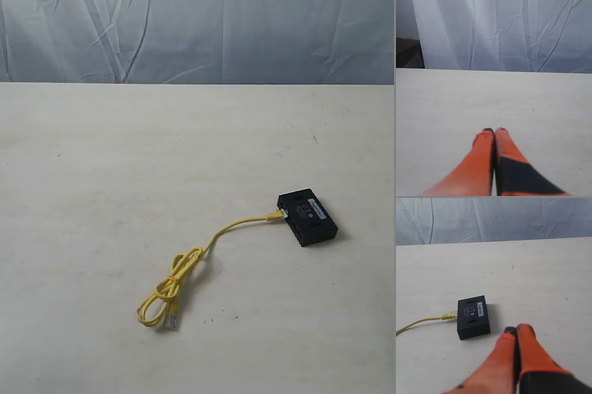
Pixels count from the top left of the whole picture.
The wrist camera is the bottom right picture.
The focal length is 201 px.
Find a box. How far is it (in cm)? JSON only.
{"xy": [472, 316], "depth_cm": 35.9}
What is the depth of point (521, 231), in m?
0.788
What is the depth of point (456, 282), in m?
0.500
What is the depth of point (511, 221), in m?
0.769
